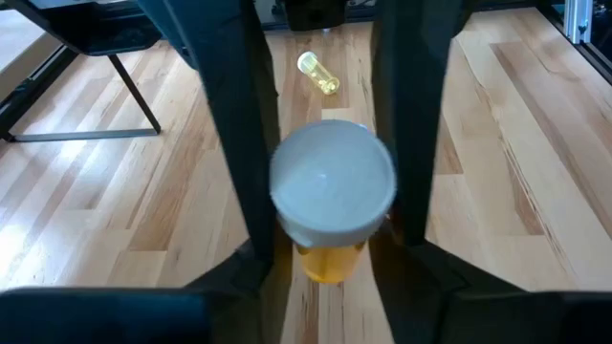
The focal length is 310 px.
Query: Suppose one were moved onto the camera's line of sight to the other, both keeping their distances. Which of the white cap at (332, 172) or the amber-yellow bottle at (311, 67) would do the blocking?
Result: the white cap
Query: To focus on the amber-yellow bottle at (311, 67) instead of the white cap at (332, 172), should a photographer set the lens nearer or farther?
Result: farther
